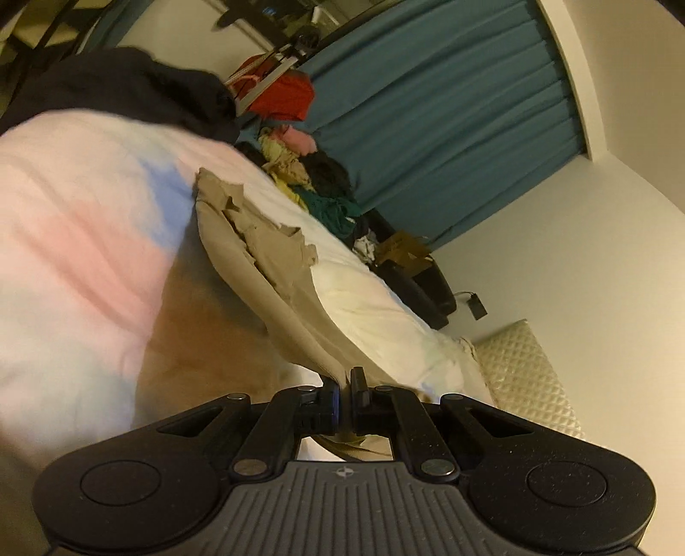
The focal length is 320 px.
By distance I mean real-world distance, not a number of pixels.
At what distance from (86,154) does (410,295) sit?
1523 millimetres

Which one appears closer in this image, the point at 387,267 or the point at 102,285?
the point at 102,285

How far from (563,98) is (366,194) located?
65.73 inches

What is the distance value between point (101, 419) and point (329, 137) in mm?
1717

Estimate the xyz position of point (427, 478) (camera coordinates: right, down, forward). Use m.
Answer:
(0.017, 0.036, 0.058)

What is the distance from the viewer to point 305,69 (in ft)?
4.195

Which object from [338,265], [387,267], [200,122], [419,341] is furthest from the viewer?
[387,267]

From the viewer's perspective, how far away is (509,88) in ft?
4.879

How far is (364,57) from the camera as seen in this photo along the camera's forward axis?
1.281m

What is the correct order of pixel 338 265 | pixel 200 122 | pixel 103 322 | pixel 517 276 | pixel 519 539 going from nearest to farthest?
pixel 519 539 → pixel 103 322 → pixel 200 122 → pixel 338 265 → pixel 517 276

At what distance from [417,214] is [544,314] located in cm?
109.8

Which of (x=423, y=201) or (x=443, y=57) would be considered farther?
(x=423, y=201)

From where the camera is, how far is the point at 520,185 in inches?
83.56

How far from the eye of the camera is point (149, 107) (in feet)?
1.484

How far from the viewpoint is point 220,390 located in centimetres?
37.6

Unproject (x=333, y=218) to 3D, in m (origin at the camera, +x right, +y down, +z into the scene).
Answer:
(-0.053, -0.388, 1.417)

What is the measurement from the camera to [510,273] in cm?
201.2

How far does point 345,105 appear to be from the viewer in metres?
1.464

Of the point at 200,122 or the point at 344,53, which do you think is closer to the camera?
the point at 200,122

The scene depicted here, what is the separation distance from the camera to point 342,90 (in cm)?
139.8

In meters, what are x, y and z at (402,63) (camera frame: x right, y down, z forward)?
(0.299, -1.264, 1.331)

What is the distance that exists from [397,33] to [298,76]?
2.039 feet

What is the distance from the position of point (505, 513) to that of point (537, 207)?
2.582 meters
